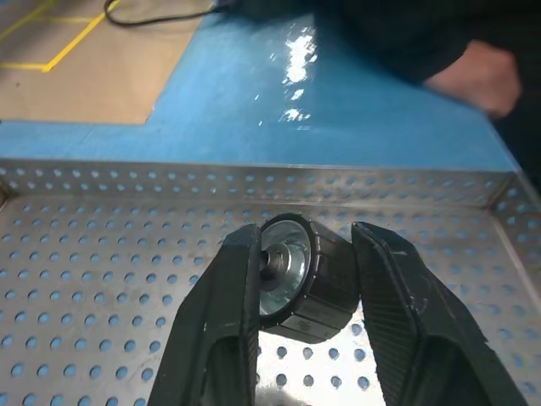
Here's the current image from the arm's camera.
How far does the spot at (481, 302) lie from the point of view of this shot in mm?
about 202 millimeters
the depth at the spot at (92, 250) in mm?
about 237 millimeters
What's the depth of the spot at (278, 199) in this frame in mm?
about 261 millimeters
Would you say the spot at (14, 161) or the spot at (323, 273) is farther from the camera?
the spot at (14, 161)
How far is it from the spot at (30, 188) over to the spot at (502, 267) in mm?
about 363 millimeters
Can you tell me which is farther away, the spot at (30, 188) or the spot at (502, 267)?
the spot at (30, 188)
